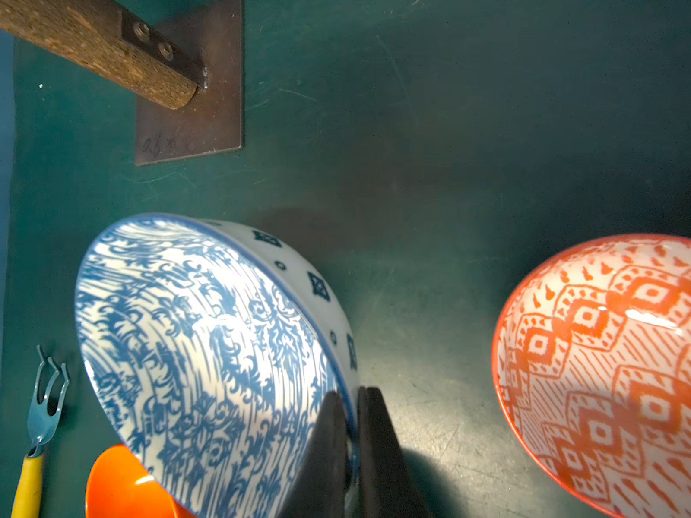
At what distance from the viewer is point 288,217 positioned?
0.830ft

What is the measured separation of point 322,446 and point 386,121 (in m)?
0.211

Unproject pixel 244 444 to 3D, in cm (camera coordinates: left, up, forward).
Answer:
(5.0, -8.6, 14.7)

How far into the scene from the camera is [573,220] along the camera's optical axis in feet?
0.609

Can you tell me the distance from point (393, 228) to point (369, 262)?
30 millimetres

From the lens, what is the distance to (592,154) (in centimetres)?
18.2

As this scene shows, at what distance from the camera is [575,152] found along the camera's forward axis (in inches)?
7.28

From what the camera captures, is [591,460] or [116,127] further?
[116,127]

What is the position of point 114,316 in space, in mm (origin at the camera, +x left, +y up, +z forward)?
(109, -25, 135)

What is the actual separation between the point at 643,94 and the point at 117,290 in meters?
0.304

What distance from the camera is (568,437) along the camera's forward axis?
156 mm

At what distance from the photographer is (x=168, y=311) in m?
0.145

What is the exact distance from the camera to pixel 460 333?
0.682 ft

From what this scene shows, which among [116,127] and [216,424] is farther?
[116,127]

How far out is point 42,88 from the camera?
38.1 centimetres

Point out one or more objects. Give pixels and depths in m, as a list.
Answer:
- blue-and-white floral bowl (204, 350): 0.154 m
- orange-white lattice bowl (644, 367): 0.162 m

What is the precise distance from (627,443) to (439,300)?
112 millimetres

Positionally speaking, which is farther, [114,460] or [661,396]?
[114,460]
